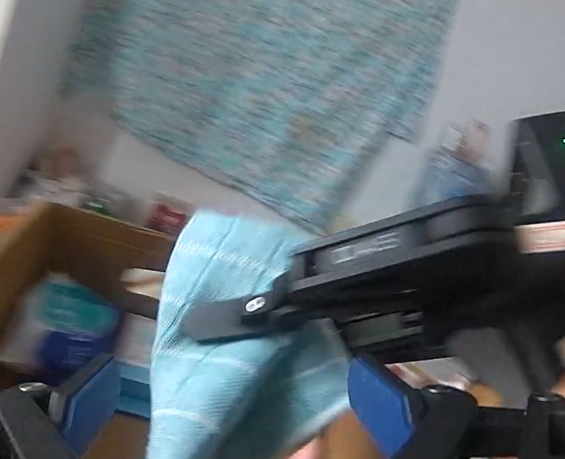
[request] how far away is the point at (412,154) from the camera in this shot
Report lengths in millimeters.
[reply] 2019 millimeters
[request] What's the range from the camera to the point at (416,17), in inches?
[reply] 73.2 inches
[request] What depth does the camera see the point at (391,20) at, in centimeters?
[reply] 186.3 centimeters
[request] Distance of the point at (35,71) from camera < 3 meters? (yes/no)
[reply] yes
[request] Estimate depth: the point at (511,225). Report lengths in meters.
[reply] 0.159 meters
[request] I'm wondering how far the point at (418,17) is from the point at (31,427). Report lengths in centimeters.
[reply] 208.8 centimeters
